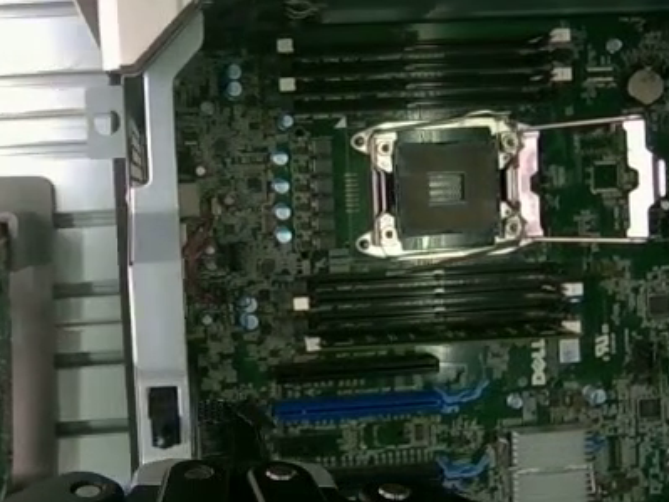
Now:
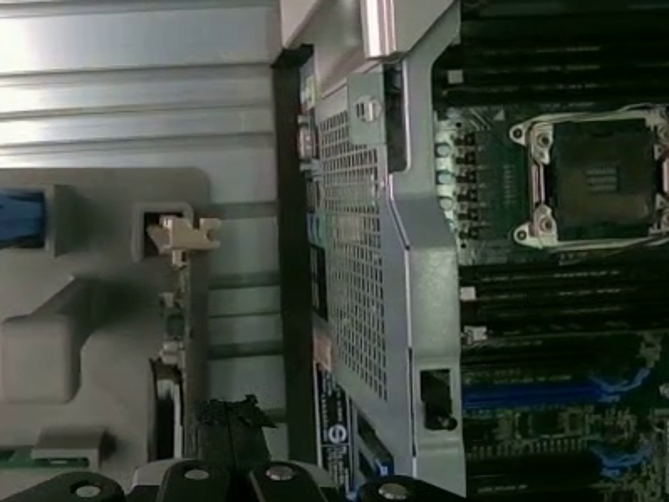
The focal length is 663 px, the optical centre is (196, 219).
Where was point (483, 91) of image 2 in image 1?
[323, 99]
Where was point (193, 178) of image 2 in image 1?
[37, 187]
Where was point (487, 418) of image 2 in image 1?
[331, 429]
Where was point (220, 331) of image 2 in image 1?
[66, 340]
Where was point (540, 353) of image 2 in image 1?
[384, 363]
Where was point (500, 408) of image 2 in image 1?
[344, 419]
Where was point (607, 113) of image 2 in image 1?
[451, 120]
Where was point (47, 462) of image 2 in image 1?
out of view
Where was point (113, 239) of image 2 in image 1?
out of view
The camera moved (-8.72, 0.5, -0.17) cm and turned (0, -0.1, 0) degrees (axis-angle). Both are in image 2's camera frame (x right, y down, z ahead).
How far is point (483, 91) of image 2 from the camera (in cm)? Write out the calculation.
In image 1: (323, 99)
Lens distortion: small
With the camera's turn undone = (323, 99) rotated by (0, 0.1, 0) degrees = (324, 99)
Parallax in x = 324 − 483 = -159 px
Pixels from centre = 324 − 196 = 128 px
Depth = (focal length × move right − pixels from centre × move ahead) ÷ parallax = (663 × (-8.72) − 128 × (-0.17)) ÷ (-159) = (-5781.36 − (-21.76)) ÷ (-159) = -5759.6 ÷ (-159) = 36.2 cm
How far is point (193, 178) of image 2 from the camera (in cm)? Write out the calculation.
In image 1: (37, 187)
Lens distortion: small
With the camera's turn undone = (37, 187) rotated by (0, 0.1, 0) degrees = (38, 187)
Parallax in x = 38 − 193 = -155 px
Pixels from centre = 38 − 196 = -158 px
Depth = (focal length × move right − pixels from centre × move ahead) ÷ parallax = (663 × (-8.72) − (-158) × (-0.17)) ÷ (-155) = (-5781.36 − 26.86) ÷ (-155) = -5808.22 ÷ (-155) = 37.5 cm
